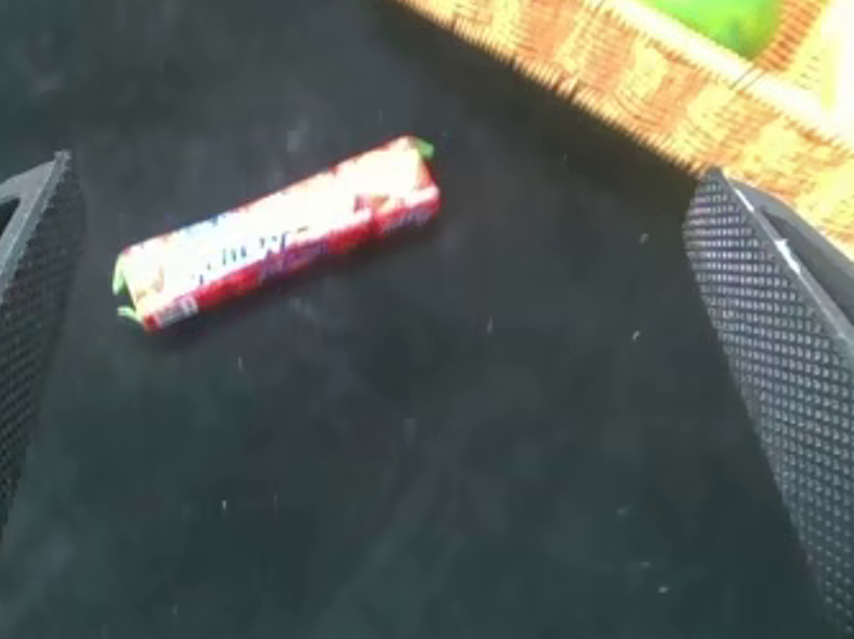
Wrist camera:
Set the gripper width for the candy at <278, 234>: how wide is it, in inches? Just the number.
1.2

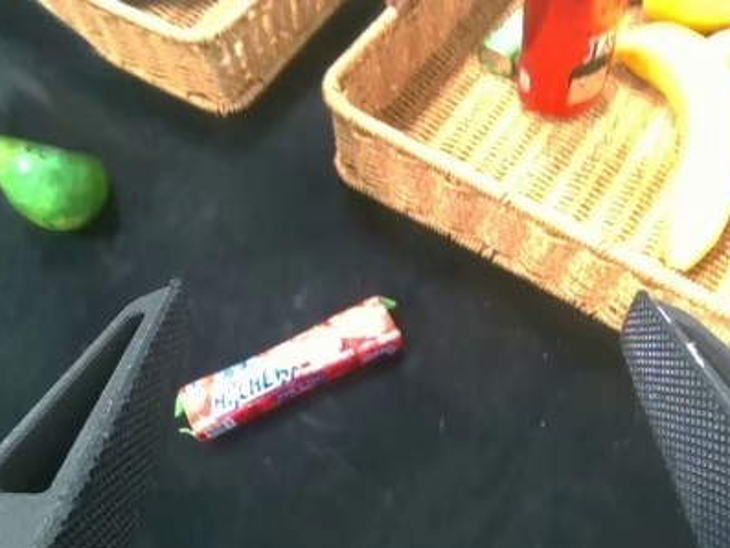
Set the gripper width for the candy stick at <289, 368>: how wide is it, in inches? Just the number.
1.2

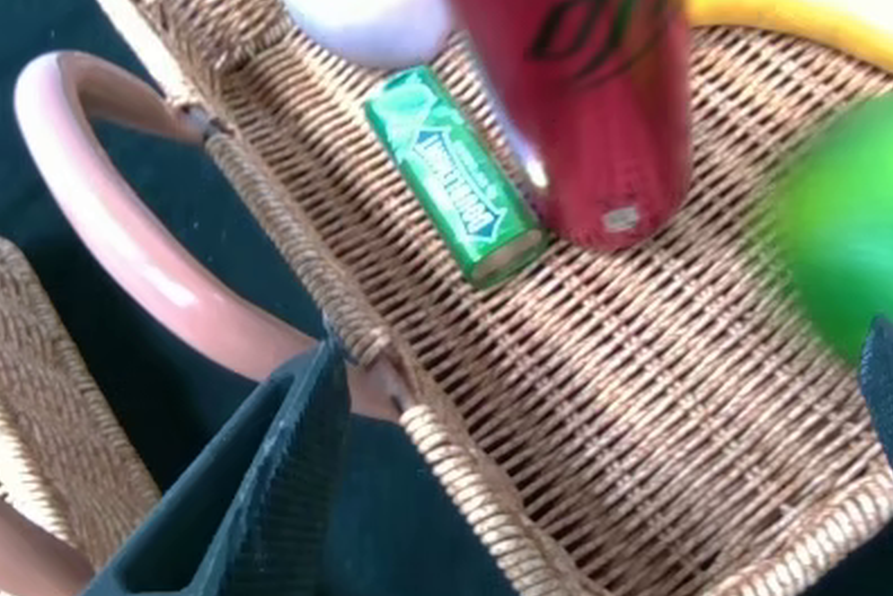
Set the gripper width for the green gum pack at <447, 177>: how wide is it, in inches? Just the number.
1.0

